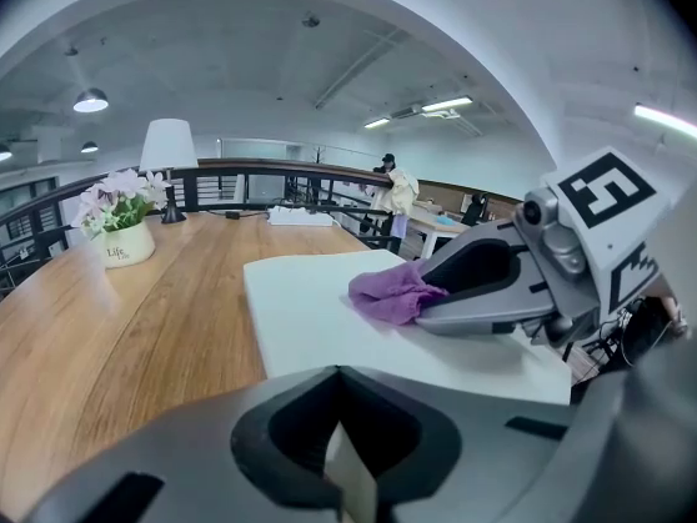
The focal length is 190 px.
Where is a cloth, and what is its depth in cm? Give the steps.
Location: (389, 295)
Opposite edges: (365, 314), (419, 272)
Size in the image = sqrt((419 - 365)^2 + (314 - 272)^2) = 68 px
True size: about 5.7 cm
Distance = focal length * true size / size in the image = 190 * 5.7 / 68 = 15.9 cm
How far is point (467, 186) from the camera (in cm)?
353.9
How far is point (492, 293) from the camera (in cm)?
10.9
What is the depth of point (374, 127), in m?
4.789
